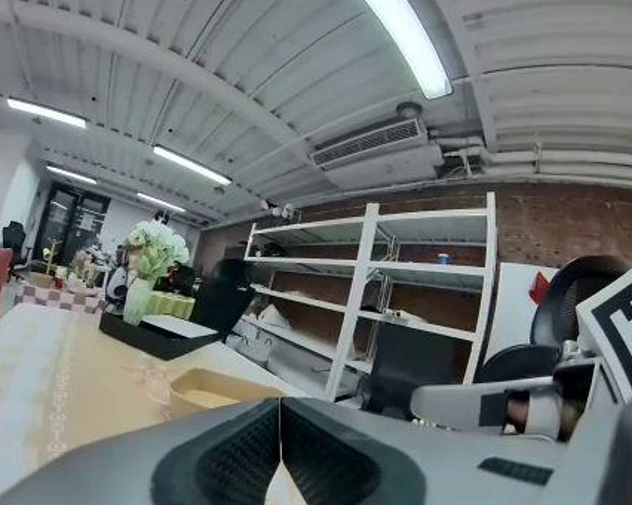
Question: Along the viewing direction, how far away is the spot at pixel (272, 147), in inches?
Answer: The spot at pixel (272, 147) sits about 116.0 in away.

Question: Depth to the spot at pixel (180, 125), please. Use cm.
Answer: 255.0 cm, roughly.

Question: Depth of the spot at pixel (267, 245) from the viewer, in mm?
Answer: Somewhere near 3122 mm.

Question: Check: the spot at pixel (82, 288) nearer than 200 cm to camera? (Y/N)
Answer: Y.

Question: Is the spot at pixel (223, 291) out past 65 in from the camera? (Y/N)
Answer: N.

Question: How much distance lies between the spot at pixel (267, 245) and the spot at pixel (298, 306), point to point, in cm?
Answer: They're about 96.5 cm apart.

